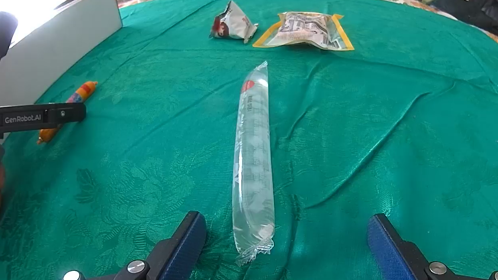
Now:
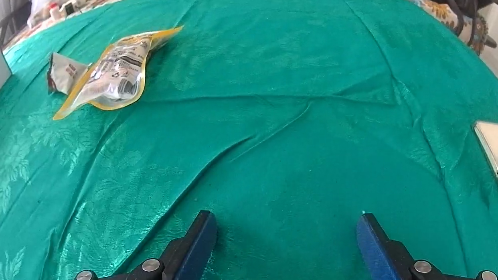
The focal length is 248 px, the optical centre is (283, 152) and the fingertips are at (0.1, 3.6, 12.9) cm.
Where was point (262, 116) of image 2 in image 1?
[431, 83]
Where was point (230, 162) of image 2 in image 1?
[423, 103]
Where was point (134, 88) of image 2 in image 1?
[334, 44]
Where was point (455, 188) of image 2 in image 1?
out of view
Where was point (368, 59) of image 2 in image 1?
[473, 67]
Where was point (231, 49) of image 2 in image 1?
[386, 41]
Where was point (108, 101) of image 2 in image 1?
[318, 46]
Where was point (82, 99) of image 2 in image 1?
[281, 41]
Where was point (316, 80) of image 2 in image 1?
[450, 72]
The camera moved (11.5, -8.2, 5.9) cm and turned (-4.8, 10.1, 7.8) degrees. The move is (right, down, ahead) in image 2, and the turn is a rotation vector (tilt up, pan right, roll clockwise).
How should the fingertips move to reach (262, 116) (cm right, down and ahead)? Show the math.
Same point in image 1: (431, 83)
Lens distortion: too large to triangulate
Depth by eye ≈ 16.9 cm
Right of the camera = (x - centre x) × depth / focal length = (262 - 283) × 16.9 / 248 = -1.4 cm
Down from the camera = (y - centre y) × depth / focal length = (116 - 152) × 16.9 / 248 = -2.5 cm
From the fingertips = (right, down, depth) - fingertips = (-1.4, -2.5, 16.9) - (0.1, 3.6, 12.9) = (-1.5, -6.1, 4.0) cm
Would closing now pinch that exact spot? no
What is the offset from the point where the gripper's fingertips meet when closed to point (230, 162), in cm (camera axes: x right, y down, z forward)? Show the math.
Same point in image 1: (423, 103)
Lens distortion: too large to triangulate
Depth by eye ≈ 14.5 cm
Right of the camera = (x - centre x) × depth / focal length = (230 - 283) × 14.5 / 248 = -3.1 cm
Down from the camera = (y - centre y) × depth / focal length = (162 - 152) × 14.5 / 248 = 0.6 cm
From the fingertips = (right, down, depth) - fingertips = (-3.1, 0.6, 14.5) - (0.1, 3.6, 12.9) = (-3.2, -3.0, 1.6) cm
Would closing now pinch that exact spot? no
